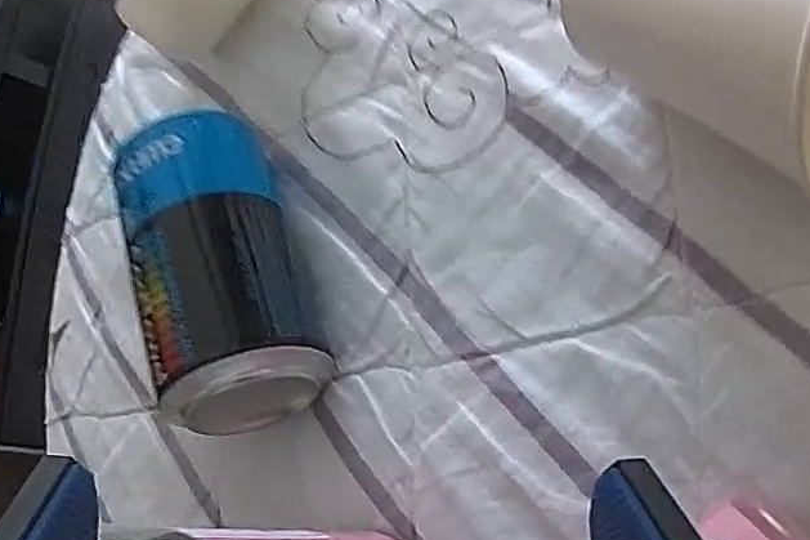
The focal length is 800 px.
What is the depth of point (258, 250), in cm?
27.9
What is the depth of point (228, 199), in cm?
28.8
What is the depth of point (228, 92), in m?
0.371
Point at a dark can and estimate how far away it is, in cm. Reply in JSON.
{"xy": [235, 346], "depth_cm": 25.6}
